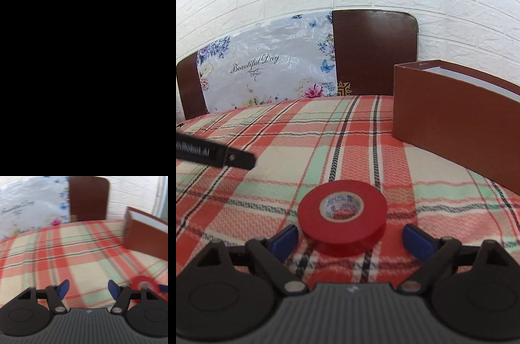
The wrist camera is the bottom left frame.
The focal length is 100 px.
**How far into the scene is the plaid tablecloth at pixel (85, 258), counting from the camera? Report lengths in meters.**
0.253 meters or so.

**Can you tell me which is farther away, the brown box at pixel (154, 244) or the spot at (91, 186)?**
That would be the spot at (91, 186).

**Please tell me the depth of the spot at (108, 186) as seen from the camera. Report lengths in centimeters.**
Its depth is about 35.8 centimeters.

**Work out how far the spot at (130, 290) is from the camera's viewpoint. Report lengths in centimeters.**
Close to 8.6 centimeters.

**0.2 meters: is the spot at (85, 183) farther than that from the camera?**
Yes

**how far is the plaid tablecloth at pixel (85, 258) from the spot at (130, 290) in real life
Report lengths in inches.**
Best guess: 6.9 inches.

